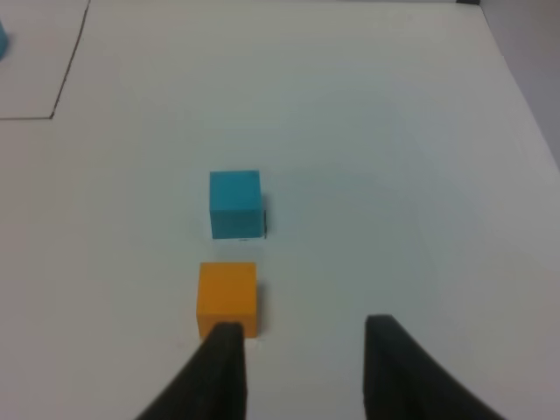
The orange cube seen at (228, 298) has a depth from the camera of 0.354 m.
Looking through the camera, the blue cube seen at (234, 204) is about 0.402 m away.
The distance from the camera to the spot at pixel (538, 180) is 0.479 m.
